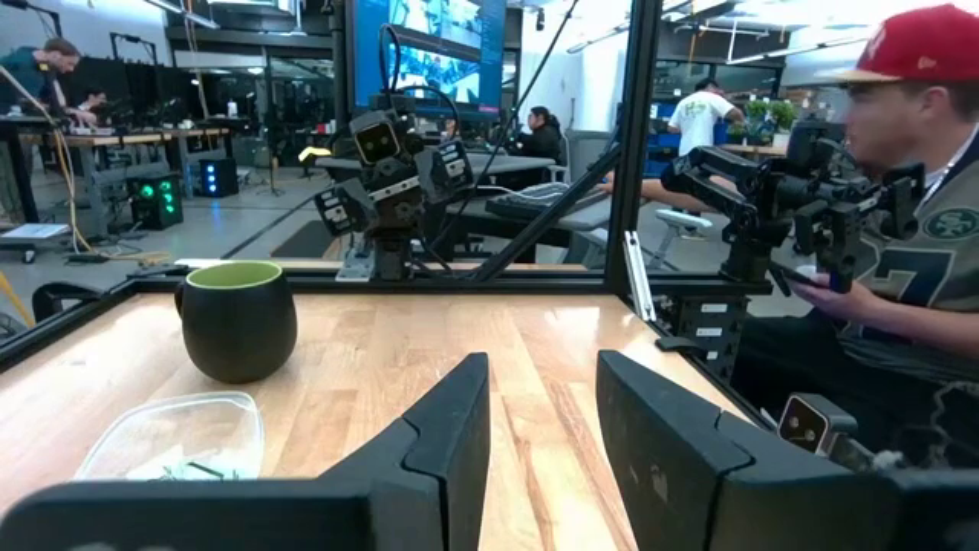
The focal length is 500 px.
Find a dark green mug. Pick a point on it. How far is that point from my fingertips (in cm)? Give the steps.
Where the fingertips would meet: pixel (539, 367), depth ≈ 11.0 cm
Dark green mug: pixel (233, 297), depth ≈ 44.8 cm
Forward = object depth - fingertip depth = 44.8 - 11.0 = 33.8 cm
Right of the fingertips ≈ -24.7 cm
Down from the fingertips ≈ -0.3 cm
Straight-line distance = √(forward² + right² + down²) = √(33.8² + (-24.7)² + (-0.3)²) = 41.9 cm
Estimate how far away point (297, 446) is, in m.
0.40
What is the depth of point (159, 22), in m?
4.39
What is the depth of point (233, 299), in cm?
44.8
